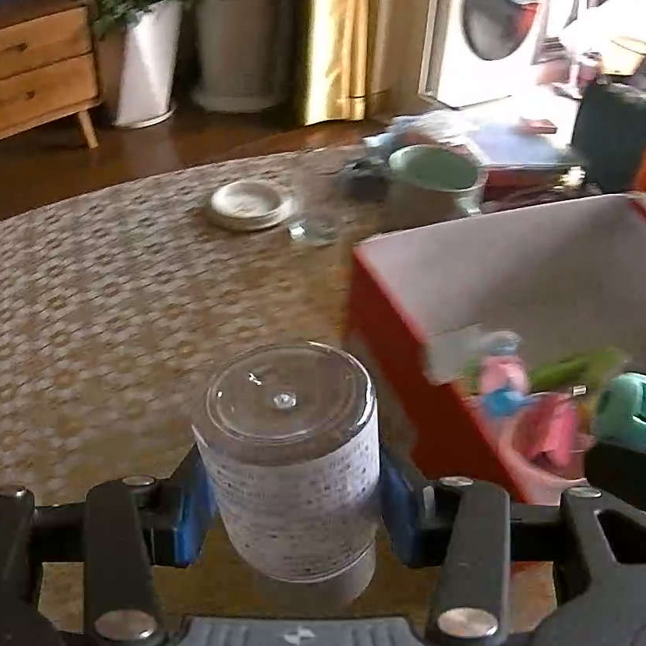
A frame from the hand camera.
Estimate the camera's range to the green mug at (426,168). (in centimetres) approximately 55.1 centimetres
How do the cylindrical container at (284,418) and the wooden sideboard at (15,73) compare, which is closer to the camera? the cylindrical container
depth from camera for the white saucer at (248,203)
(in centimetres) approximately 59.4 centimetres
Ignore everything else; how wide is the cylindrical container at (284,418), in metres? approximately 0.035 metres
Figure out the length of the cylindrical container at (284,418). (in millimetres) approximately 55 millimetres
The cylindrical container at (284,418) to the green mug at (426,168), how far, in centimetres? approximately 48.1 centimetres
